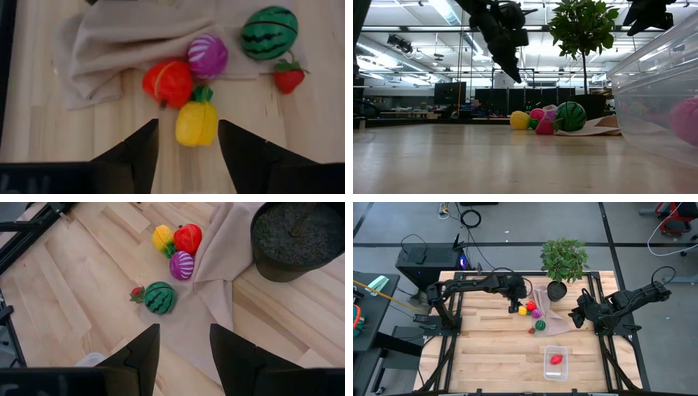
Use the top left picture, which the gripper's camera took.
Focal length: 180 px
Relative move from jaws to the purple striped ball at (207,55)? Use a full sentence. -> The fingertips will meet the purple striped ball at (207,55) after a gripper-frame move of 27 mm to the right, 35 mm up and 102 mm forward.
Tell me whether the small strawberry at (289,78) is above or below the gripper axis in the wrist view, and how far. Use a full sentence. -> From the hand camera's perspective, the small strawberry at (289,78) is offset from the gripper centerline by 8 mm up.
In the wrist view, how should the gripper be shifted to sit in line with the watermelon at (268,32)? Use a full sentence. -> In the plane normal to the approach direction, the tool must move to align with the watermelon at (268,32) by 91 mm to the right and 59 mm up.
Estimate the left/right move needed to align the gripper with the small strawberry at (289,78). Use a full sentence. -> Lining my fingers up with the small strawberry at (289,78) takes a sideways move of 127 mm to the right.
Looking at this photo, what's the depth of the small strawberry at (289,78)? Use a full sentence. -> By my estimate, the small strawberry at (289,78) is 207 mm from the camera.
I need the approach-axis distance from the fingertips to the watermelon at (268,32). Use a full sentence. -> Counting only the direction the gripper points, the watermelon at (268,32) is ahead of the jaw tips by 102 mm.
